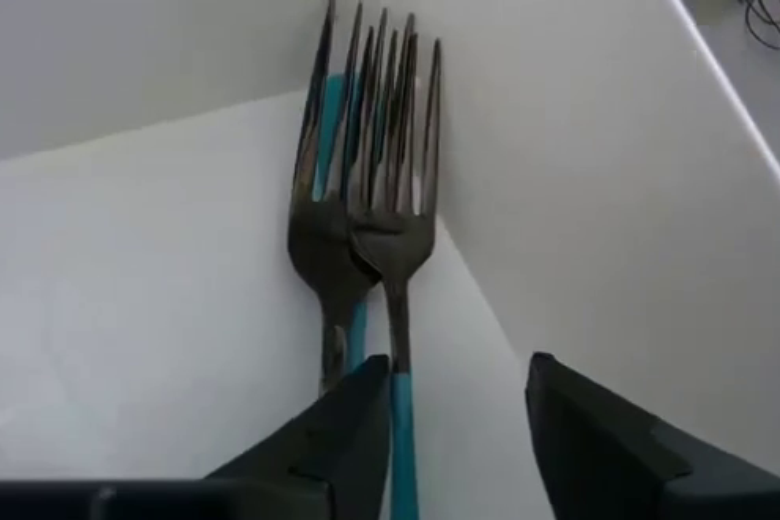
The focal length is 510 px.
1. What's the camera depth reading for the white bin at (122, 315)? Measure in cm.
Approximately 11.0 centimetres
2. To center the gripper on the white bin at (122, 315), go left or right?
Left
